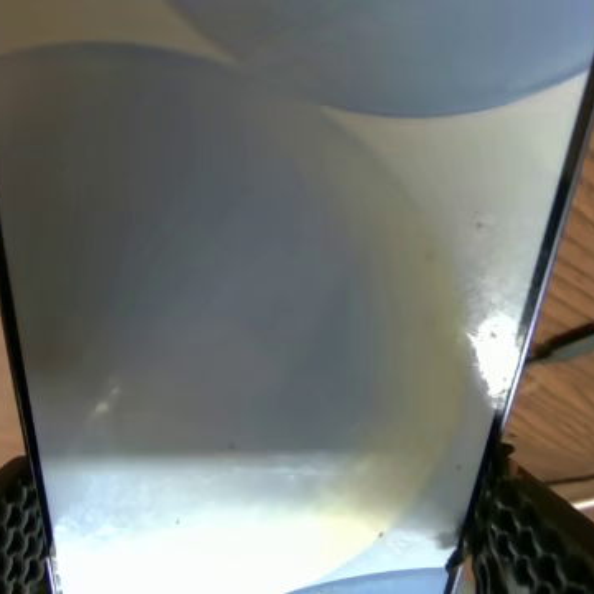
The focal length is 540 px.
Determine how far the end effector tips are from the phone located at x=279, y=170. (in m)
Around 0.06 meters

